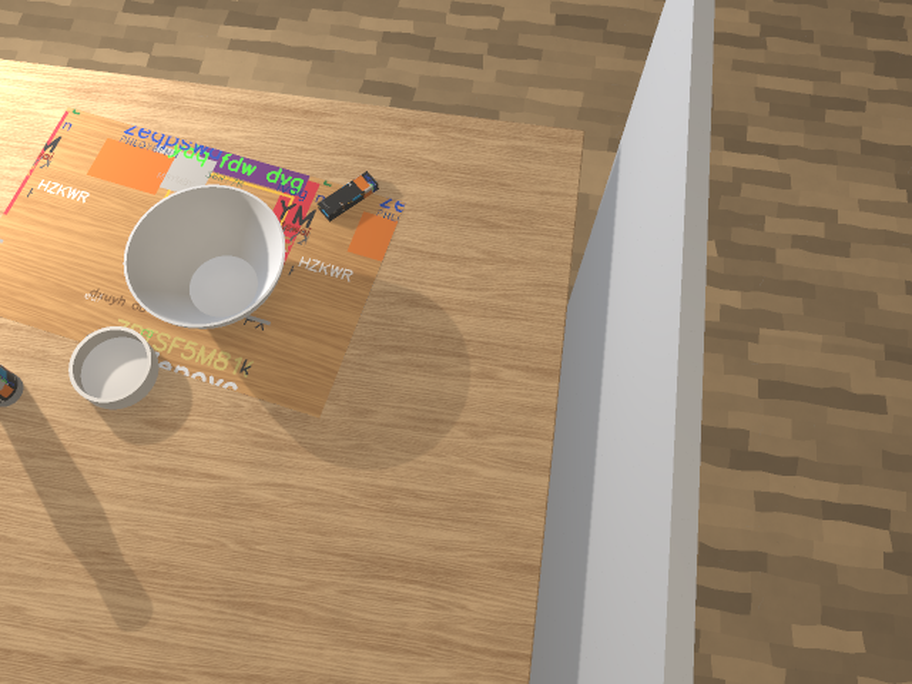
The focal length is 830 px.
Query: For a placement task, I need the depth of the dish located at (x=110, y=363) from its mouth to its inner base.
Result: 24 mm
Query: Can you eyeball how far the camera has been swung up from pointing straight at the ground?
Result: 22°
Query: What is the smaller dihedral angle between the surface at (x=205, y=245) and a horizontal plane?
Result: 55°
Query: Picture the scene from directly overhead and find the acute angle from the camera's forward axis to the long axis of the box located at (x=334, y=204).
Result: 50°
